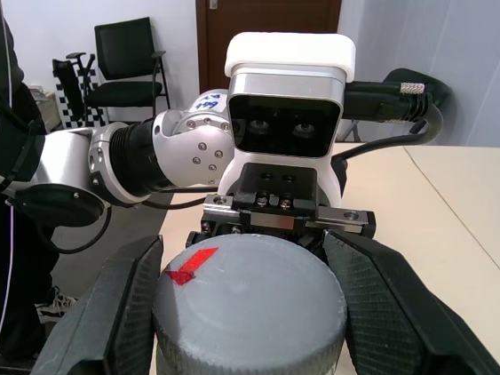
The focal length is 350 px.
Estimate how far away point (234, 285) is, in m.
0.085
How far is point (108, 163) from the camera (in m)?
0.266
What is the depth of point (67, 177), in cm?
26.8
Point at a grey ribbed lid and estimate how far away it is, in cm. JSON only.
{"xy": [253, 328], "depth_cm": 7.5}
